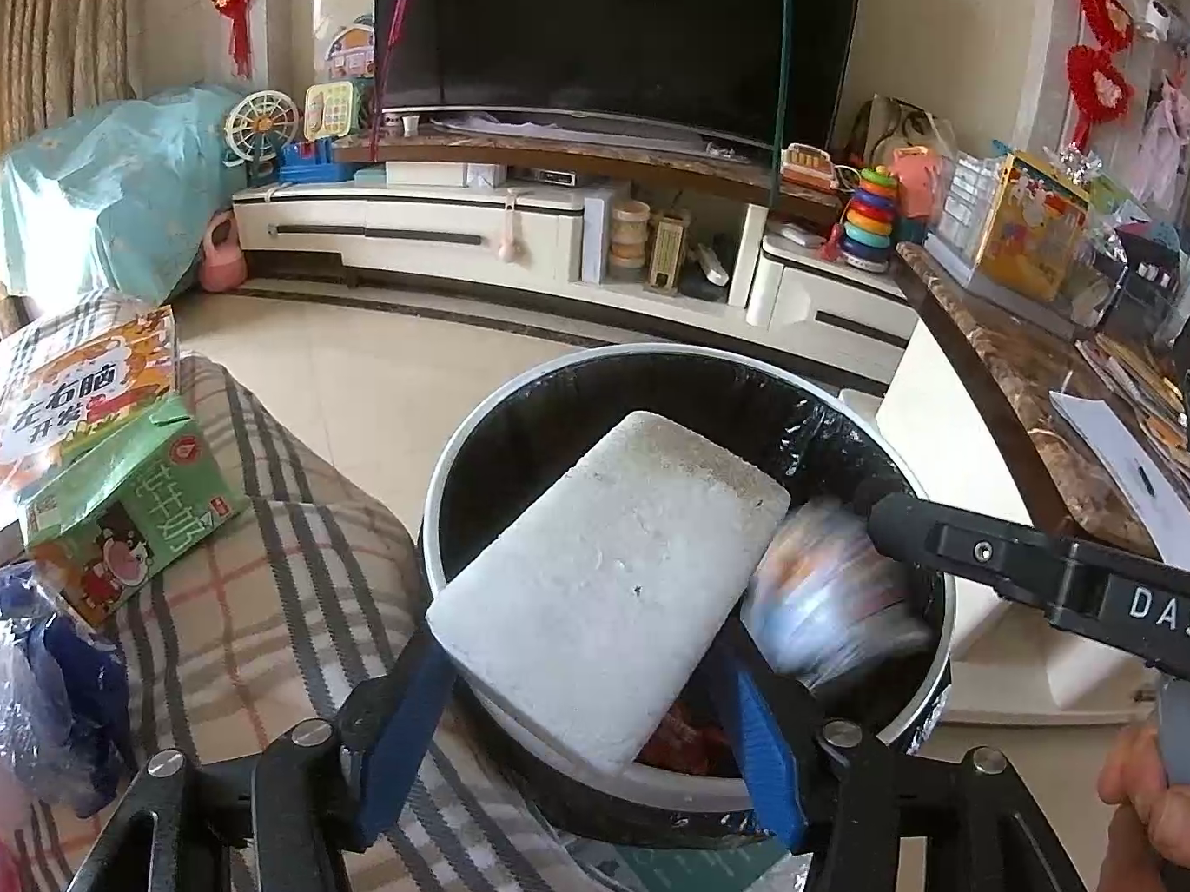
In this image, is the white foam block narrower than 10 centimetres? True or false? True.
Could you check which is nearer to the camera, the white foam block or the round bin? The white foam block.
